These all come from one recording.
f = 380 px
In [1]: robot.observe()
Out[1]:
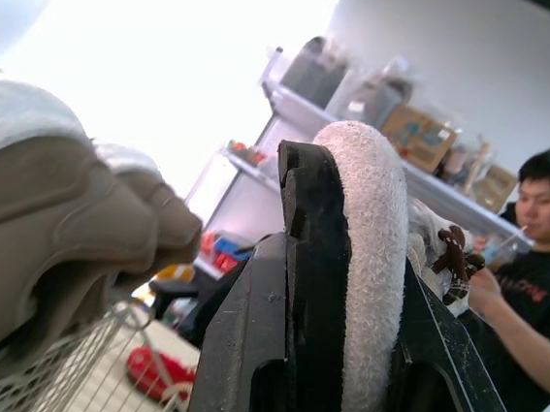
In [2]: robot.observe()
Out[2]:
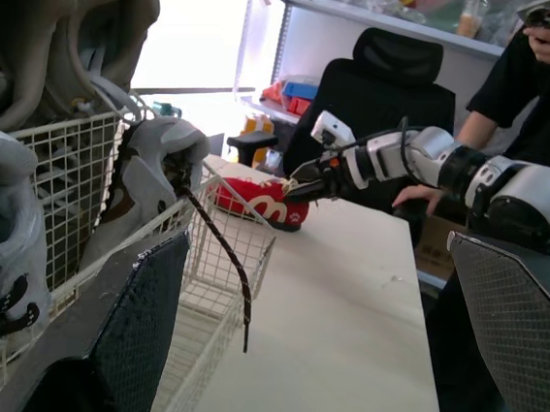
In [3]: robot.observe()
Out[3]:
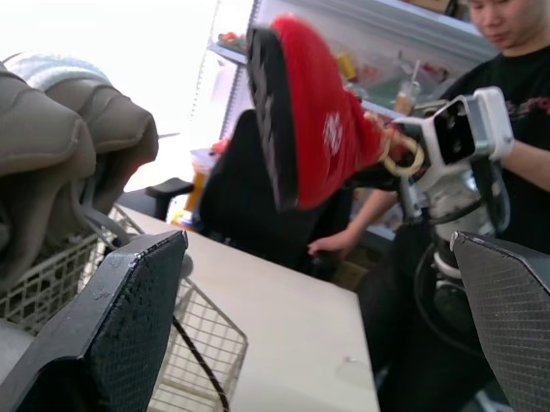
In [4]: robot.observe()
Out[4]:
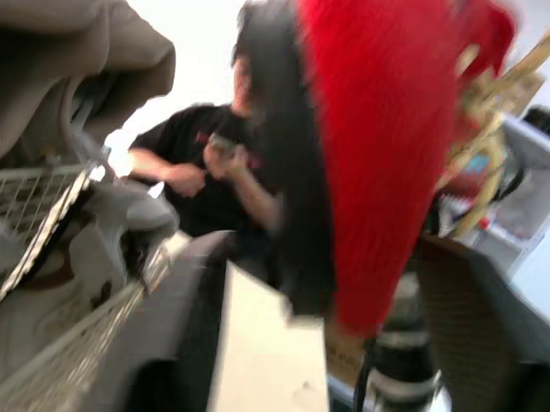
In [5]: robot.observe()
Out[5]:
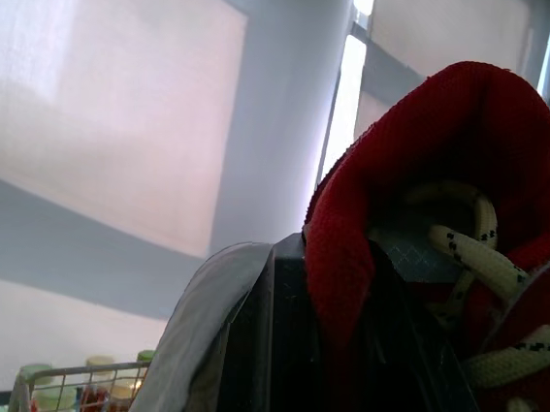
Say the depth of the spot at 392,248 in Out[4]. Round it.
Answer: ~0.08 meters.
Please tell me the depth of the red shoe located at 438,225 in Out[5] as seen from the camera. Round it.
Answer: ~0.09 meters.
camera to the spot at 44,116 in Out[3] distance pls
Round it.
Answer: ~0.17 meters.
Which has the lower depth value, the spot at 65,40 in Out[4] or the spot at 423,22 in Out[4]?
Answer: The spot at 423,22 in Out[4].
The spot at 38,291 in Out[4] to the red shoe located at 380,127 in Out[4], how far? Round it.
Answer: ~0.23 meters.
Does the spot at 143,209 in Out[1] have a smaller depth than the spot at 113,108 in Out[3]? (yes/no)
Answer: Yes.
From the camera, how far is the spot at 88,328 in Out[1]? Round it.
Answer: ~0.23 meters.
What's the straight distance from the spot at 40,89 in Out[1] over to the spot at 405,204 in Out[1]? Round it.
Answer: ~0.19 meters.
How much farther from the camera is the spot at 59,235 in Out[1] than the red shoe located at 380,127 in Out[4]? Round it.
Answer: 0.08 meters.
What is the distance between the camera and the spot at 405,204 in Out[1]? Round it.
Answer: ~0.07 meters.
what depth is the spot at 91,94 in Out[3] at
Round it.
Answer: ~0.24 meters.
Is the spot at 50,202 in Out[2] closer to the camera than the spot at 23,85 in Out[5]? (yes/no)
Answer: Yes.
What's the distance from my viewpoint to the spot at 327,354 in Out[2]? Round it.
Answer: ~0.38 meters.
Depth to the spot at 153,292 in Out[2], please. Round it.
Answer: ~0.08 meters.
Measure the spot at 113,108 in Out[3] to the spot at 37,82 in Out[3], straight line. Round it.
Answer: ~0.05 meters.
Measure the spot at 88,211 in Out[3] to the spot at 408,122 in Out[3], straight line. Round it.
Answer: ~0.23 meters.
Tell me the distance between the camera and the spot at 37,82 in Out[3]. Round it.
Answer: ~0.24 meters.
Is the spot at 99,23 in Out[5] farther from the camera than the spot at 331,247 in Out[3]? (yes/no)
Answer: No.
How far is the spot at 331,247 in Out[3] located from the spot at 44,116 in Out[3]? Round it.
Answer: ~0.85 meters.
